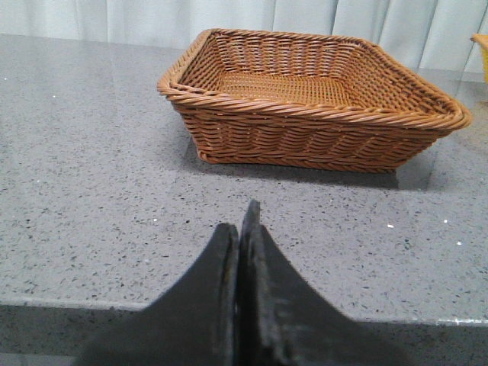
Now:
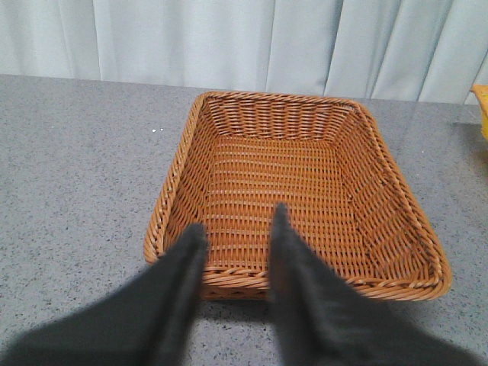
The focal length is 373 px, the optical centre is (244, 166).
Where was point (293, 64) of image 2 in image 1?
[296, 27]
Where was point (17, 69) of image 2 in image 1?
[27, 31]
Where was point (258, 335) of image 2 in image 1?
[272, 186]
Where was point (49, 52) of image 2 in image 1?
[59, 14]
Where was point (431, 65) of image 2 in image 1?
[430, 31]
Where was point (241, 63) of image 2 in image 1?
[246, 27]
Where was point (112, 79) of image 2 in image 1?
[119, 42]
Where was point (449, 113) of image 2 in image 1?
[450, 75]
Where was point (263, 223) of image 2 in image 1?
hidden
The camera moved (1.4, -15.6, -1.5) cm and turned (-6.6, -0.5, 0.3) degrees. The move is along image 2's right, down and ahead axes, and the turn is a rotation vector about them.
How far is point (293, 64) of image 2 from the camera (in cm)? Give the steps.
Match in image 1: (296, 27)
Lens distortion: small
Without the rotation = (296, 27) rotated by (6.6, 0.5, -0.3) degrees = (301, -25)
Shift in y = -25 - 64 = -89 px
Pixels from centre = -25 - 166 = -191 px
Depth = (focal length * move down - pixels from centre * move ahead) / shift = (373 * (-15.6) - (-191) * (-1.5)) / (-89) = (-5818.8 - 286.5) / (-89) = -6105.3 / (-89) = 68.6 cm
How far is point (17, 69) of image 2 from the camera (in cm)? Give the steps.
Match in image 1: (27, 31)
Lens distortion: small
Without the rotation = (27, 31) rotated by (6.6, 0.5, -0.3) degrees = (20, -18)
Shift in y = -18 - 69 = -87 px
Pixels from centre = -18 - 166 = -184 px
Depth = (focal length * move down - pixels from centre * move ahead) / shift = (373 * (-15.6) - (-184) * (-1.5)) / (-87) = (-5818.8 - 276) / (-87) = -6094.8 / (-87) = 70.1 cm
